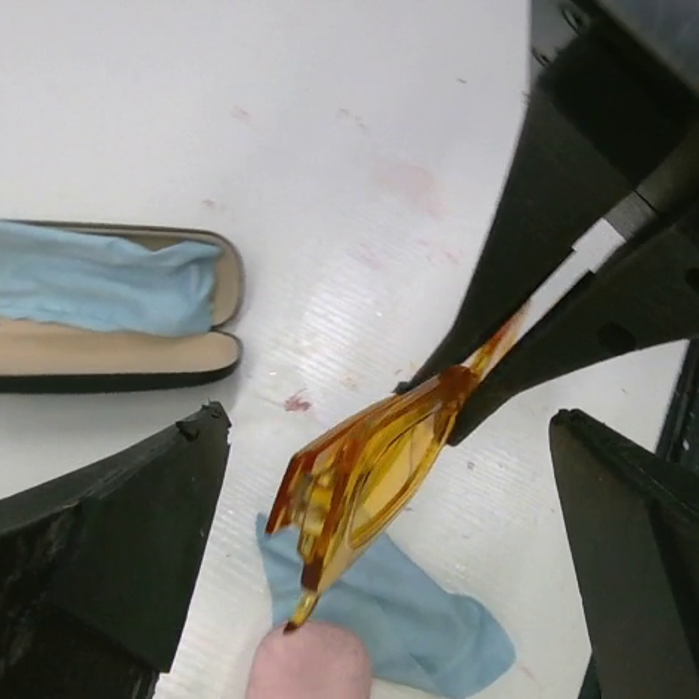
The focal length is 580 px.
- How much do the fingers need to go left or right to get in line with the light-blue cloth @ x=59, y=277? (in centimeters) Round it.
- left by 20 centimeters
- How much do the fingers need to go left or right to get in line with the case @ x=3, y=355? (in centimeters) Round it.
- left by 21 centimeters
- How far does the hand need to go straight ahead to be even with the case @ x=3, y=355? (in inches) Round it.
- about 4 inches
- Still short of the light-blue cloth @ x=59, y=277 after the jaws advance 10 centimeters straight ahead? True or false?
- true
